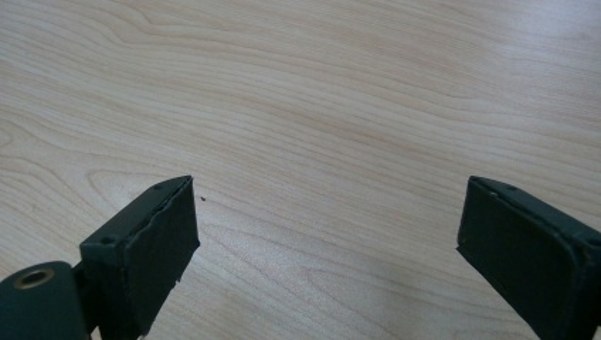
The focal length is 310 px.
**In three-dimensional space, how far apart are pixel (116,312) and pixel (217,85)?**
5.8 inches

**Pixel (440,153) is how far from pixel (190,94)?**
5.6 inches

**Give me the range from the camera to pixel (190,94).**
7.1 inches

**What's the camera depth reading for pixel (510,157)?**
6.1 inches

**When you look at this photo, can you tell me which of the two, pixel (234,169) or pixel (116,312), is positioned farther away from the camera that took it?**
pixel (234,169)

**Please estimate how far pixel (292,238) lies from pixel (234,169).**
1.8 inches

